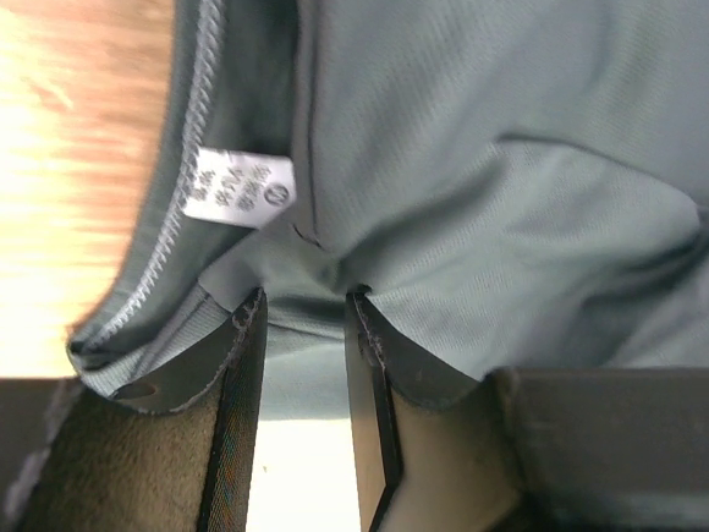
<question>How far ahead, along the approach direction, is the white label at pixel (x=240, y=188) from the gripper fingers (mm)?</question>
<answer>Counting only the direction the gripper points, the white label at pixel (x=240, y=188) is ahead of the jaw tips by 14 millimeters.</answer>
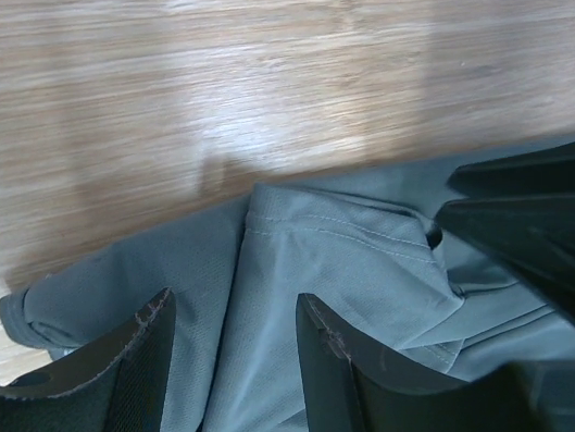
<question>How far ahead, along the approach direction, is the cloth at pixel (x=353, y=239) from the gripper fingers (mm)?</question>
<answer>Counting only the direction the gripper points, the cloth at pixel (x=353, y=239) is ahead of the jaw tips by 42 millimeters.</answer>
